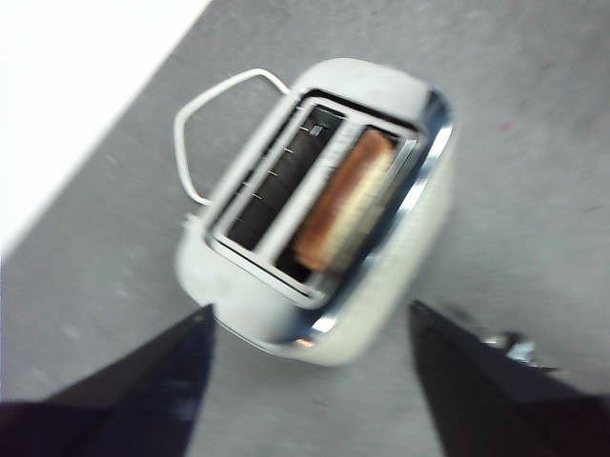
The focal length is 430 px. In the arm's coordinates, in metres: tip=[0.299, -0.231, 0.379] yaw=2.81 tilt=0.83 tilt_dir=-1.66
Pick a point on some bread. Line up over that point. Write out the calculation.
Bread: at (344, 205)
Where the gripper would land: (409, 405)
Gap right in the image ≈ -0.020 m
Gap up in the image ≈ 0.129 m
Image right, in the arm's axes = (cos(yaw), sin(yaw)) = (cos(2.81), sin(2.81)) = (-0.946, 0.326)
Image up, in the arm's axes = (-sin(yaw), cos(yaw)) = (-0.326, -0.946)
Move = gap right × image right + gap up × image up = -0.020 × (-0.946, 0.326) + 0.129 × (-0.326, -0.946) = (-0.023, -0.129) m
Target = tip + move = (0.299, -0.231) + (-0.023, -0.129) = (0.276, -0.360) m
Length of the move = √((-0.023)² + (-0.129)²) = 0.131 m
Lined up before moving (within 0.02 m)? 0.131 ≥ 0.02, so no
